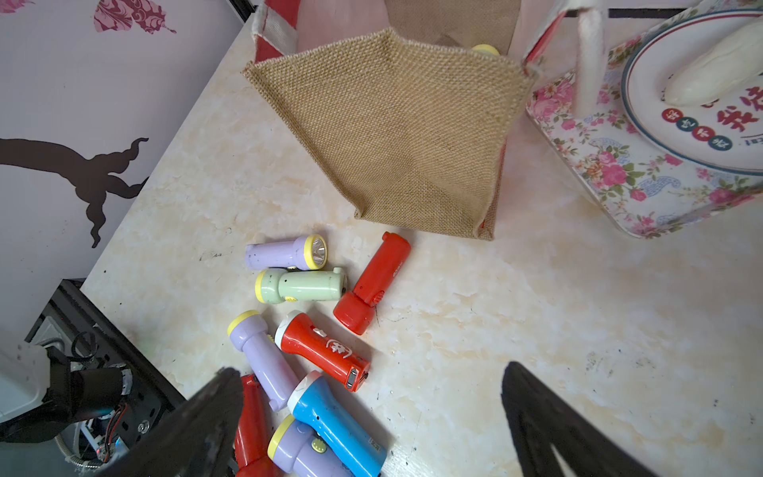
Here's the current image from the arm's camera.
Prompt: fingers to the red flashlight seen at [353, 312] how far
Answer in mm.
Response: 224 millimetres.

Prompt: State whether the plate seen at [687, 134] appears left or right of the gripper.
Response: That's right.

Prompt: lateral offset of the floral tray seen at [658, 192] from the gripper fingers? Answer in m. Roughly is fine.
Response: It's 0.31 metres right.

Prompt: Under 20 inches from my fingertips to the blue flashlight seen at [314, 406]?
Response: Yep

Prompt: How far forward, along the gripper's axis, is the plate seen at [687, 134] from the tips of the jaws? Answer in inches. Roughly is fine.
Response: Estimated 10 inches.

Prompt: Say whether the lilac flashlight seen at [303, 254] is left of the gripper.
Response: Yep

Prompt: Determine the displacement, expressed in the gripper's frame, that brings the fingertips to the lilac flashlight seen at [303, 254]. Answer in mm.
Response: You'd move 94 millimetres left, 99 millimetres down and 242 millimetres forward.

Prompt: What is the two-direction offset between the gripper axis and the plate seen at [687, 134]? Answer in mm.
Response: To line the gripper up with the plate seen at [687, 134] in its own frame, it should move 349 millimetres right and 43 millimetres up.

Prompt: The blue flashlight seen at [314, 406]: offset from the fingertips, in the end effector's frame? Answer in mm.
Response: The hand-frame displacement from the fingertips to the blue flashlight seen at [314, 406] is 65 millimetres left, 207 millimetres down and 120 millimetres forward.

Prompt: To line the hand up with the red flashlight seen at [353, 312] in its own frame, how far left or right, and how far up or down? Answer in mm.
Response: Aligning the claw with the red flashlight seen at [353, 312] in the gripper frame takes 23 millimetres left and 134 millimetres down.

